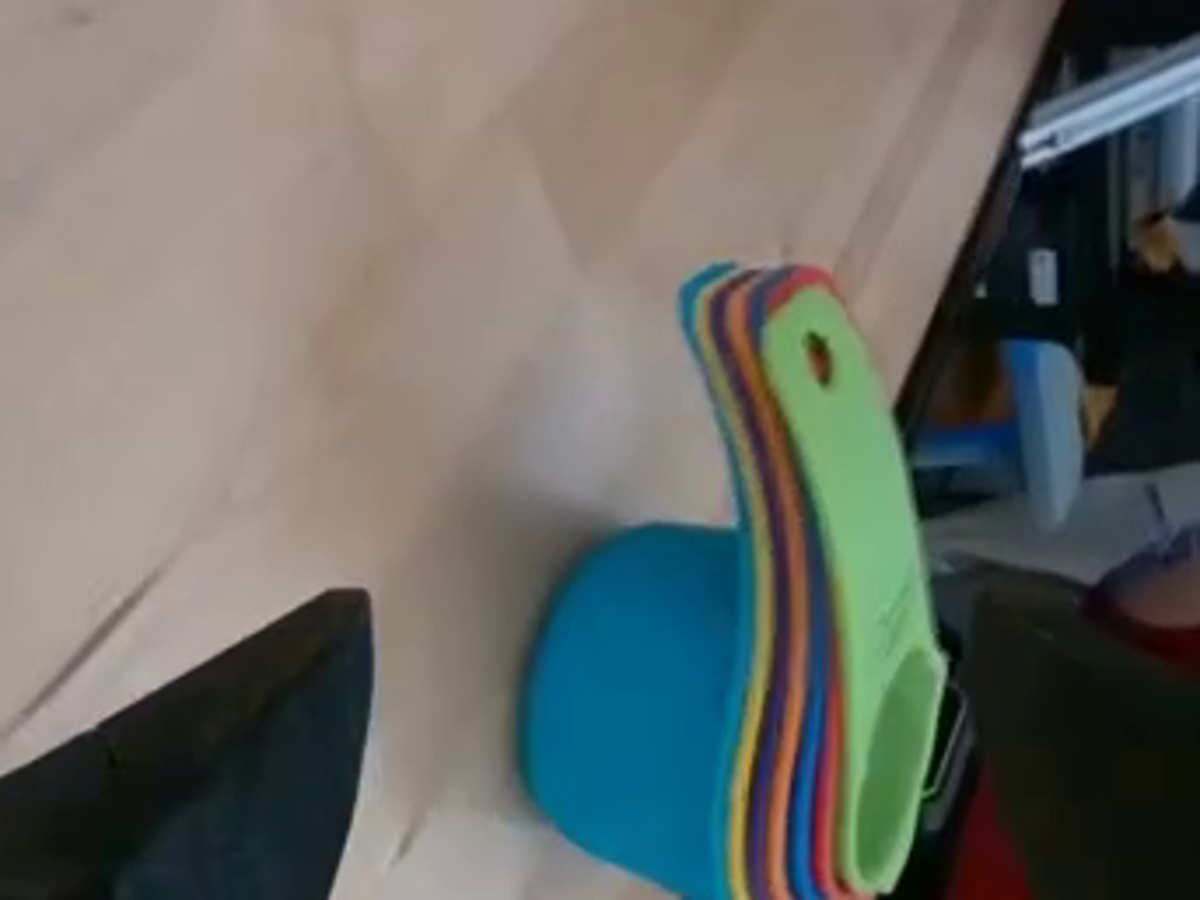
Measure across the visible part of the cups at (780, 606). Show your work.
Physical size ≈ 11.4 cm
Endpoints: (661, 885), (878, 380)
Size in pixels = sqrt((878 - 661)^2 + (885 - 380)^2) = 550 px
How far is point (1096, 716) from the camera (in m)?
0.08
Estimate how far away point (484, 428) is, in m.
0.23
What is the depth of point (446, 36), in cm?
20.2
